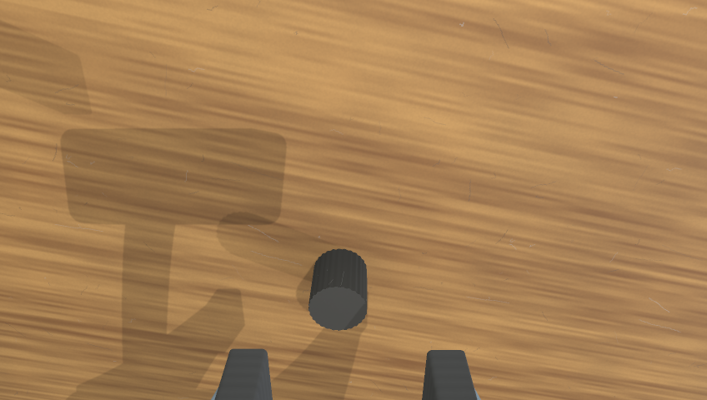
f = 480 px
- How far in front of the end effector tip, along its axis, is the cap?
- 0.047 m
- how far left right up down to get on point (503, 227)
- right: 0.059 m, up: 0.002 m
- How far must I translate sideways so my jaws align with the cap?
- left: 0.004 m
- How close are the fingertips to point (265, 141), distance-wise?
- 0.083 m
- What's the left-right separation from the fingertips to point (123, 252)?
- left: 0.090 m
- I need the approach-axis distance from the fingertips to point (503, 227).
- 0.068 m
